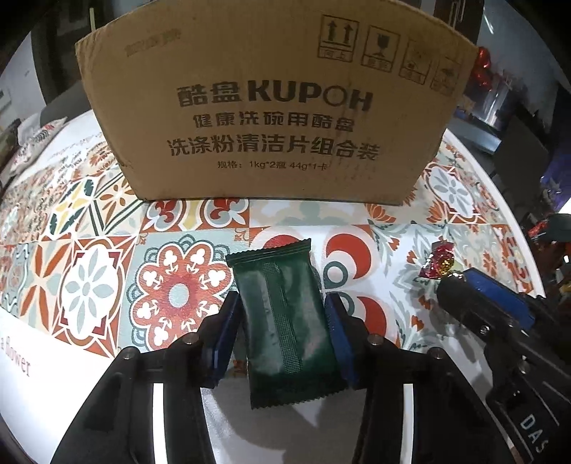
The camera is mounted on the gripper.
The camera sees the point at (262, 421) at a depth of 8.9 cm.
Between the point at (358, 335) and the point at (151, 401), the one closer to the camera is the point at (151, 401).
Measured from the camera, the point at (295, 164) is 13.5 cm away.
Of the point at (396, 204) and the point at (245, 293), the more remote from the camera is the point at (396, 204).
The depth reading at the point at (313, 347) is 9.9 cm.
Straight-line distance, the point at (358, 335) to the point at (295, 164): 10.6 cm.
